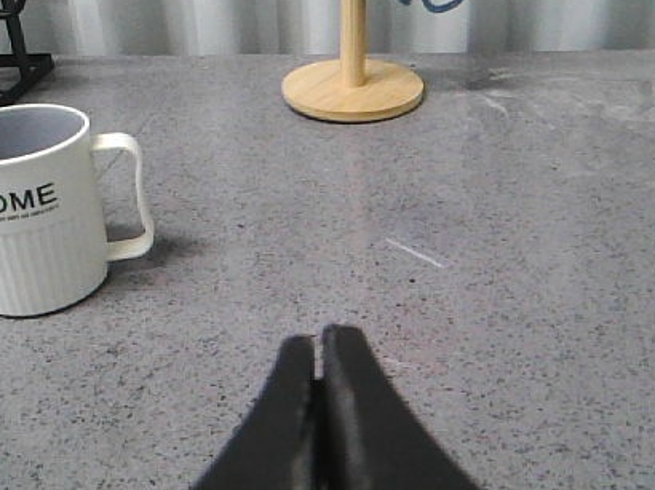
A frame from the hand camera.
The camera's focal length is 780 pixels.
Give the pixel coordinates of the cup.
(21, 214)

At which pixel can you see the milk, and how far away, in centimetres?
I don't see any milk in this image.

